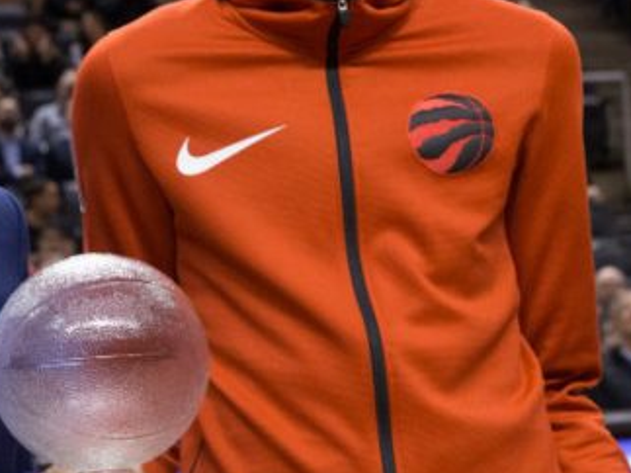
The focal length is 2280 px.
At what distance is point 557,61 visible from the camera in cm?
293

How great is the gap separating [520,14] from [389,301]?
0.44 meters

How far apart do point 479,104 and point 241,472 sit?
1.78ft

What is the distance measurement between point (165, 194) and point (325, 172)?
204mm

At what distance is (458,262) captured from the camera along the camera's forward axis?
2804 millimetres

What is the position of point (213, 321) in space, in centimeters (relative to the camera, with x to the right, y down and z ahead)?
(-12, 10, 281)

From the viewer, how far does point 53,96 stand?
12222 millimetres

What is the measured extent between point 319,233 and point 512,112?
0.30m

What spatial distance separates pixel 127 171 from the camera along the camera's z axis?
2856 millimetres

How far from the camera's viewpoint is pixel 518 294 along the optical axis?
2.91m

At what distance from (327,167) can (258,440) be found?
342mm

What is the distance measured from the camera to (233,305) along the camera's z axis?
280 cm

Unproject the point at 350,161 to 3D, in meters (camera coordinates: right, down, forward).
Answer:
(0.04, -0.09, 2.80)

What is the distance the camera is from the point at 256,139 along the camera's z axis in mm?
2805

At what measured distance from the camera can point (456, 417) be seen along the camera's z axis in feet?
9.02

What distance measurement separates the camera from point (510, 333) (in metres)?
2.86

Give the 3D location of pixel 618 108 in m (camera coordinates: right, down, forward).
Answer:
(1.83, -0.77, 13.74)

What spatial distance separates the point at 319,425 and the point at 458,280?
25 cm
